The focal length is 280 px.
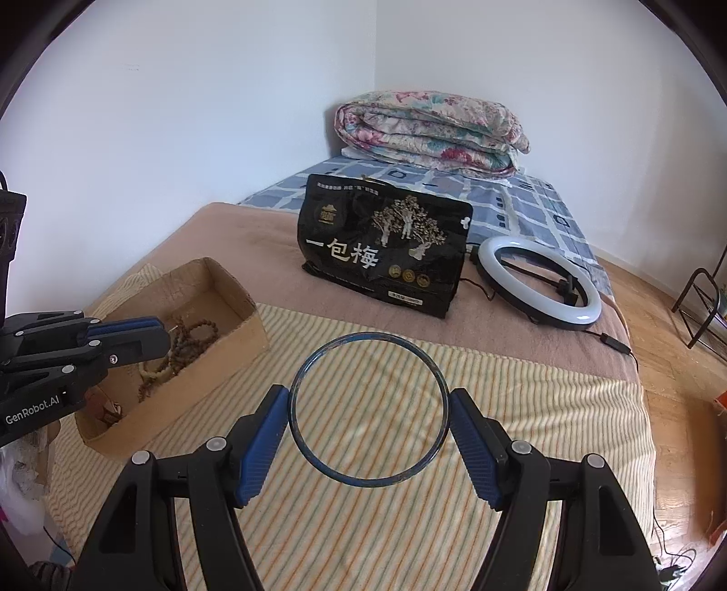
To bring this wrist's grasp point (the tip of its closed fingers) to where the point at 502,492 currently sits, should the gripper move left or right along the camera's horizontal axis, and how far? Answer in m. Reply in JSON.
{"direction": "right", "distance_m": 0.037}

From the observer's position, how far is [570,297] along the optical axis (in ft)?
1.250

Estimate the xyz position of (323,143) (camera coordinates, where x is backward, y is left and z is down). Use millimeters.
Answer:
(-985, 169, -708)

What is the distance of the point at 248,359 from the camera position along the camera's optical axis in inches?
11.68

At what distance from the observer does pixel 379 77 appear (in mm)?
1098

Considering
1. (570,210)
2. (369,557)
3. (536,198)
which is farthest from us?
(570,210)

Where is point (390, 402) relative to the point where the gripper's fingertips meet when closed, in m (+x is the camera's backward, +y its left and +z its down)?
(-0.144, -0.024, 0.050)

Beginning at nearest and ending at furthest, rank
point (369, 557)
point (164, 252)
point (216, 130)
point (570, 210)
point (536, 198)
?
point (369, 557) < point (164, 252) < point (216, 130) < point (536, 198) < point (570, 210)

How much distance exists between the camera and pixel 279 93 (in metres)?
0.648

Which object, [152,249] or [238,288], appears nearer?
[238,288]

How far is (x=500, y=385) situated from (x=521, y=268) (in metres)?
0.261

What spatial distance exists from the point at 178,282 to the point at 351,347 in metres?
0.265

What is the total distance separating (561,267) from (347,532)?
0.558 m

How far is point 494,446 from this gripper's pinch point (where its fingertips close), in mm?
68

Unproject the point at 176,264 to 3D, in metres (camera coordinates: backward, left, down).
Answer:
(-0.444, 0.360, -0.100)

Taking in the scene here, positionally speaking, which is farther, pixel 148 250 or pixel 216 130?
pixel 216 130

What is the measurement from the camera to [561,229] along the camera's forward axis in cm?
67.4

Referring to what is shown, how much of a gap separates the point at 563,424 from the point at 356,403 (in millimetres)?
236

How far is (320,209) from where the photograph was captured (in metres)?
0.371

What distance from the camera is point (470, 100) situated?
73.0 centimetres

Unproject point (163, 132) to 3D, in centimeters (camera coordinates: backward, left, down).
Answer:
(-39.4, 44.2, -40.5)

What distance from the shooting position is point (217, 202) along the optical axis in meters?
0.614

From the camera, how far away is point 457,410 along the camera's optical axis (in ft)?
0.334

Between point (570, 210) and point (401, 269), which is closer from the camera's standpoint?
point (401, 269)

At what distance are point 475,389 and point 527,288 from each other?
179 mm

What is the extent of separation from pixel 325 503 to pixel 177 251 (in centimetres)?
54.0

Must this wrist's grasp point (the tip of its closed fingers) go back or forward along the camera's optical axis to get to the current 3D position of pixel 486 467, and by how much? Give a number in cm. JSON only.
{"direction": "back", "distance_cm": 5.9}
